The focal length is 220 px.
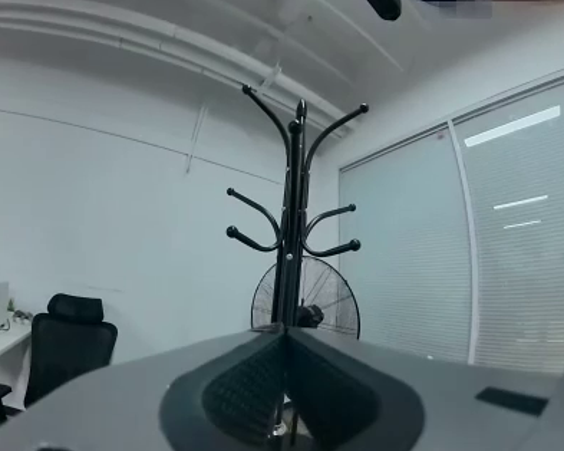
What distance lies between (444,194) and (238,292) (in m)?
1.617

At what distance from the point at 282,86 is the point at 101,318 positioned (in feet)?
6.730

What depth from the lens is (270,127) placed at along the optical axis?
82.31 inches

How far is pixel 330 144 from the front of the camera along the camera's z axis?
2.220 m

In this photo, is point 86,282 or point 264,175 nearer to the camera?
point 86,282

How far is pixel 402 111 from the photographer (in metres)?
1.566

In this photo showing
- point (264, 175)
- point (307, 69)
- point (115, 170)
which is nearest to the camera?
point (115, 170)

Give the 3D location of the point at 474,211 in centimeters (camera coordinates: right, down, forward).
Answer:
(113.0, -8.2, 102.2)

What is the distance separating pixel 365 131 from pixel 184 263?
1.923 metres

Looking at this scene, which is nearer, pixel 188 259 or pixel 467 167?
pixel 467 167

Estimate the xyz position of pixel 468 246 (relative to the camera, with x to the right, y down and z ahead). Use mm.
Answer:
(1088, 121, 1027)

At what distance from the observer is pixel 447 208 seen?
1.177 m

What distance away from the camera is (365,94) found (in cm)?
194.1

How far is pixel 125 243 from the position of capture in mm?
1266

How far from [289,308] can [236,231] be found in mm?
180

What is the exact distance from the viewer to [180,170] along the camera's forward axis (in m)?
1.553

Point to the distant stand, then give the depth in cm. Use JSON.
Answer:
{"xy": [294, 221], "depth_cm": 43.1}

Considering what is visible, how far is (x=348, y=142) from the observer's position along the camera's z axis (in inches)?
79.40
